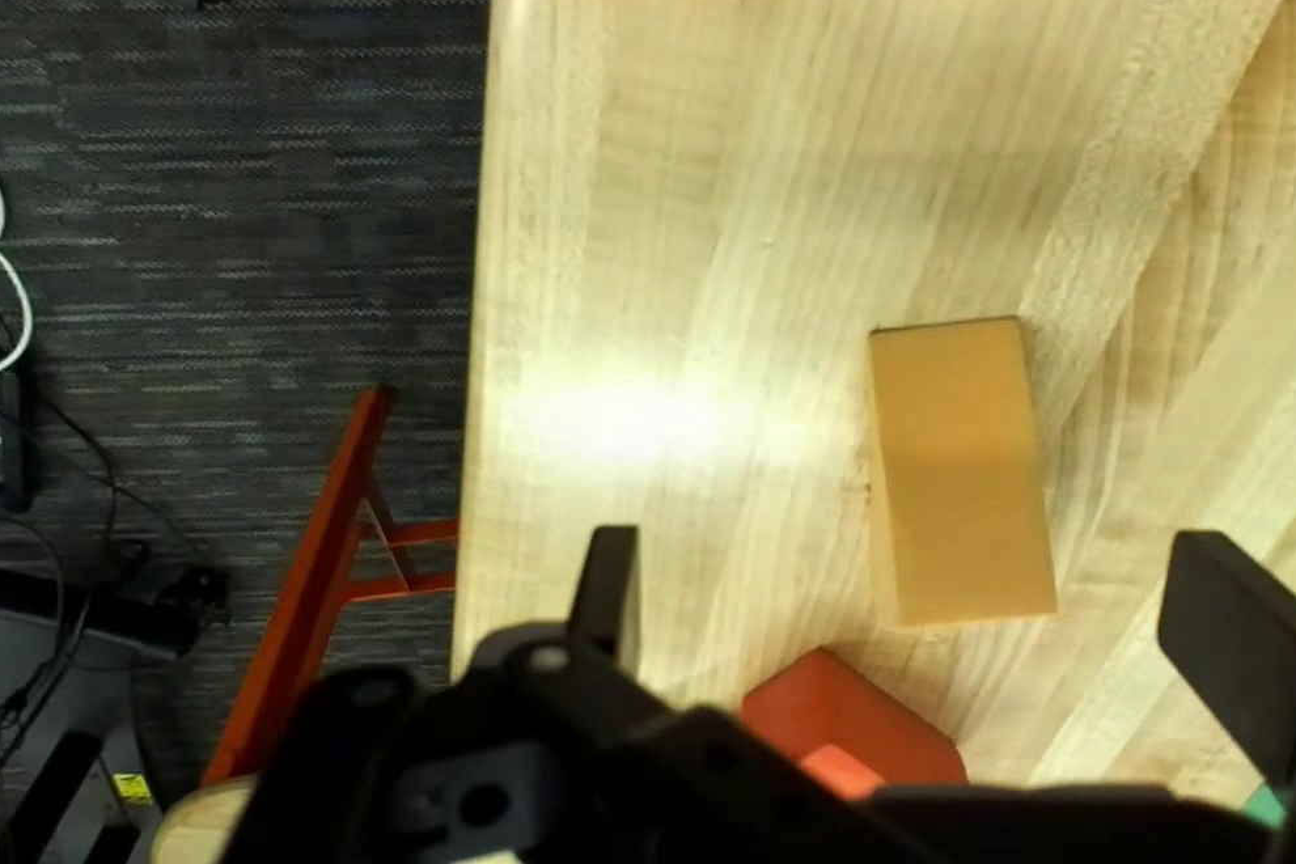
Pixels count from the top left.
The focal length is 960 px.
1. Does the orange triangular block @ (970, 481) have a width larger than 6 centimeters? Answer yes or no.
No.
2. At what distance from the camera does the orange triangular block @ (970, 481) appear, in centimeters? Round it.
Roughly 23 centimeters.
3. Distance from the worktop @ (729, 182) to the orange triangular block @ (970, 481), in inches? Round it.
4 inches
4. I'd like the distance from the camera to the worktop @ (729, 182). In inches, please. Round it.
Looks like 9 inches.
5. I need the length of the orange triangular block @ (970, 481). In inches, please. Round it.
That's around 3 inches.
